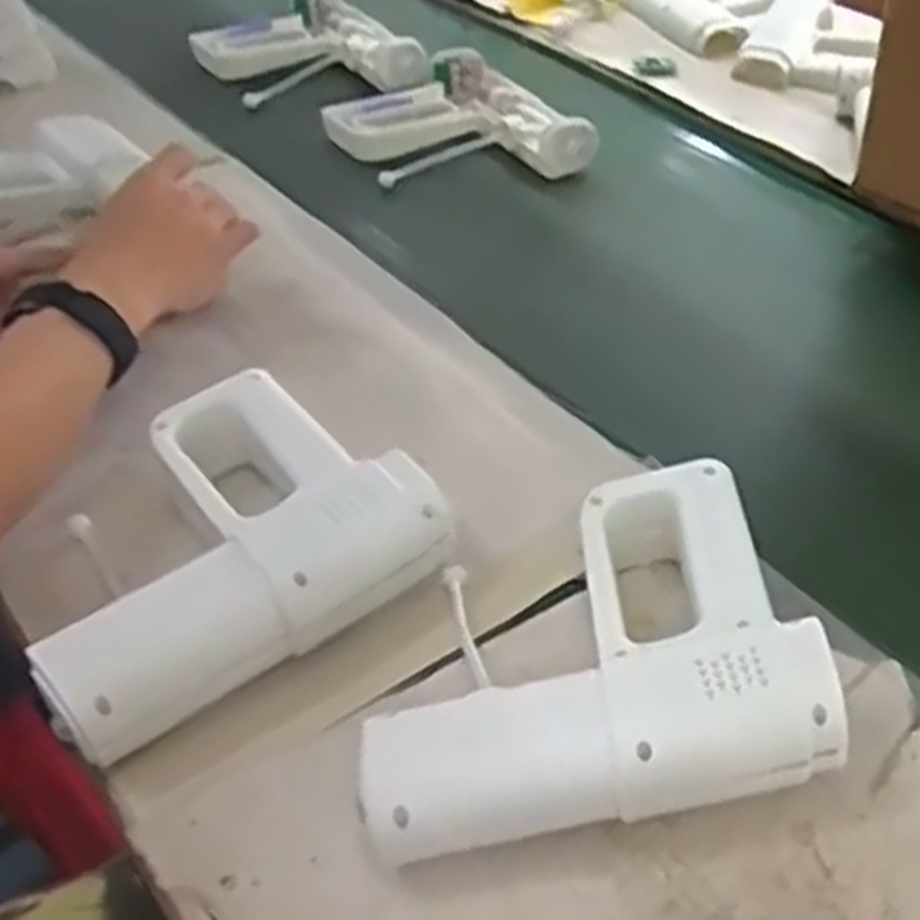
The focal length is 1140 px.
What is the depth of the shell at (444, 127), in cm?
109.2
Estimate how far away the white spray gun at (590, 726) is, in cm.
55.0
